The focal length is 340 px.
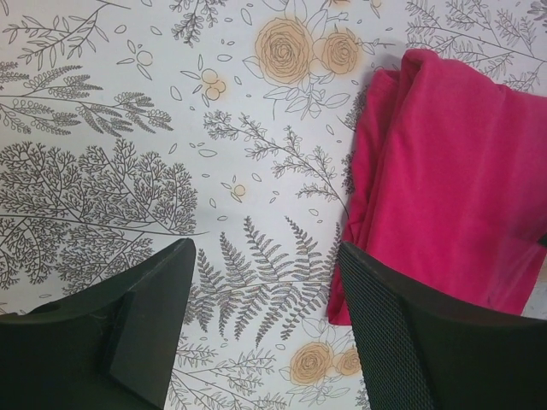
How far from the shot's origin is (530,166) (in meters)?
0.275

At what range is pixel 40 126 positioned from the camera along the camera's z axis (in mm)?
174

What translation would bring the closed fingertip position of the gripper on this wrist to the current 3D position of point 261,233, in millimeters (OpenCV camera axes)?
(-3, 0, 84)

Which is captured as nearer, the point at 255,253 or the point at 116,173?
the point at 116,173

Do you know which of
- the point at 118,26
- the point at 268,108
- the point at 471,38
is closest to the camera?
the point at 118,26

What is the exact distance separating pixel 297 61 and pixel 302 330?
0.646 ft

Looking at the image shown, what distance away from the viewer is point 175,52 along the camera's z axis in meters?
0.189

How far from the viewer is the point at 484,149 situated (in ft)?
0.823

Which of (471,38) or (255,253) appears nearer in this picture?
(255,253)

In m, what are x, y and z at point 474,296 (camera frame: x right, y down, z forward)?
(0.181, 0.077, 0.288)

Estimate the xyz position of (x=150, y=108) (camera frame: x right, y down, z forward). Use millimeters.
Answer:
(-66, -57, 191)

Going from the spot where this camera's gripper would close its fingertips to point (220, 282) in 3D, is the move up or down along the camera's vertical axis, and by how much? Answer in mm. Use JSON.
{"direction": "down", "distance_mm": 33}

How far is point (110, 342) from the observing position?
0.075m

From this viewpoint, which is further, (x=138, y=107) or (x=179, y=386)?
(x=179, y=386)

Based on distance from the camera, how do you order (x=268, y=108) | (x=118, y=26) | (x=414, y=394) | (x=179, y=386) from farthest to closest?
1. (x=179, y=386)
2. (x=268, y=108)
3. (x=118, y=26)
4. (x=414, y=394)

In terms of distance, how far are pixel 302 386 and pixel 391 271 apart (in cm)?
21.5

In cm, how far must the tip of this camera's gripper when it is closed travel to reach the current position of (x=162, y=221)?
8.6

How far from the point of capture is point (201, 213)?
215mm

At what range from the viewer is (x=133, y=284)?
0.093m

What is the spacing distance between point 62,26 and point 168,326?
0.523 ft

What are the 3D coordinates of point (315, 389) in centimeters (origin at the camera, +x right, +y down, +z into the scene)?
(4.2, 15.4, 28.3)

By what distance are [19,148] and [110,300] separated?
141 millimetres

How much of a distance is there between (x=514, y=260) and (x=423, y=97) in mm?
189

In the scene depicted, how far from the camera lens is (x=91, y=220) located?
19.3 centimetres

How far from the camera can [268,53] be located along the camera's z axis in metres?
0.208

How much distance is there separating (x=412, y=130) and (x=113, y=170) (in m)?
0.188

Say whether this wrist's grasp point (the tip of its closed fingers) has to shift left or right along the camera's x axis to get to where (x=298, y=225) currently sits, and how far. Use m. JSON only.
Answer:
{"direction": "right", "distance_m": 0.024}
